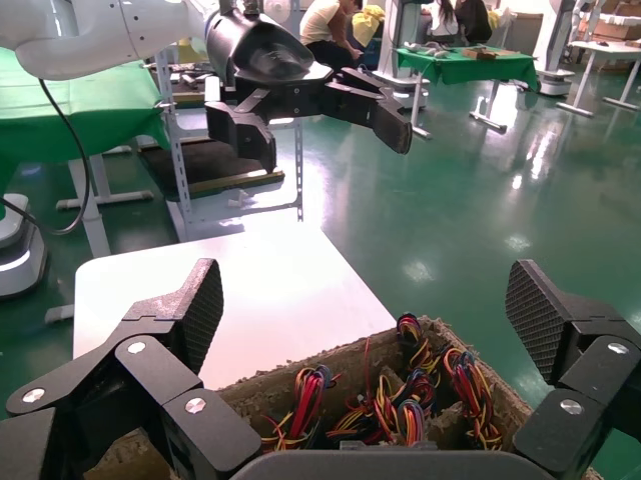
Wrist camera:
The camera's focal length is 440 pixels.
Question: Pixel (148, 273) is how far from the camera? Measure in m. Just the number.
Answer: 0.984

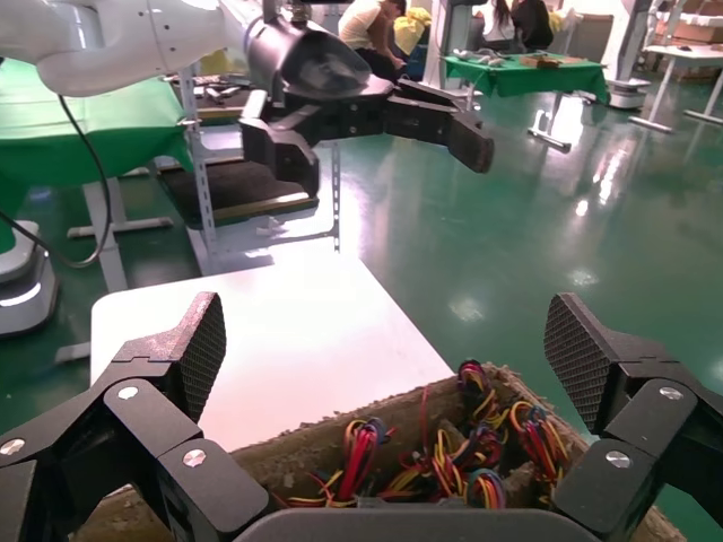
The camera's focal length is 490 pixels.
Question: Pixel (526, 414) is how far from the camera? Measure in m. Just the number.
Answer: 0.405

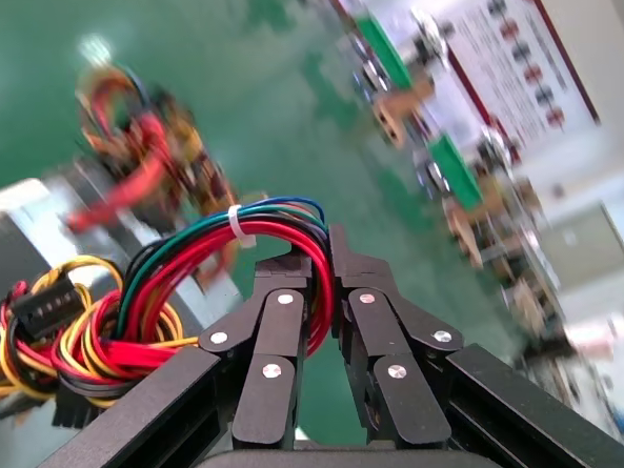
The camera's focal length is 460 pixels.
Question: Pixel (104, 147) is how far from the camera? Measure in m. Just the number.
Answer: 0.390

